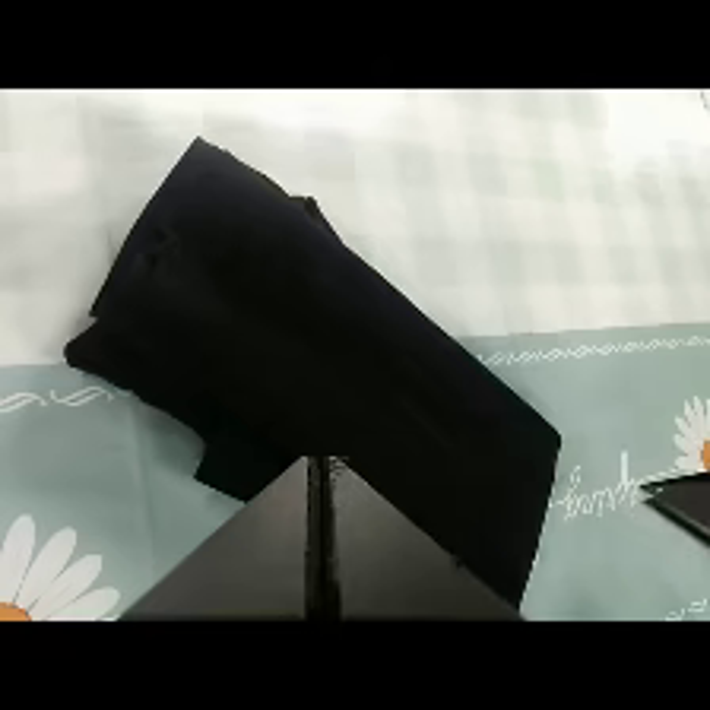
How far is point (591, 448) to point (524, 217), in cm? 19.8
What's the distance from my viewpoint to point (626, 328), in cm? 67.7
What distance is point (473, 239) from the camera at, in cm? 59.4
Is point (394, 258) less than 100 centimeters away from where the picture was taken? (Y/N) Y
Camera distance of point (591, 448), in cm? 61.1
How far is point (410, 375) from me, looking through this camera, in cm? 48.5
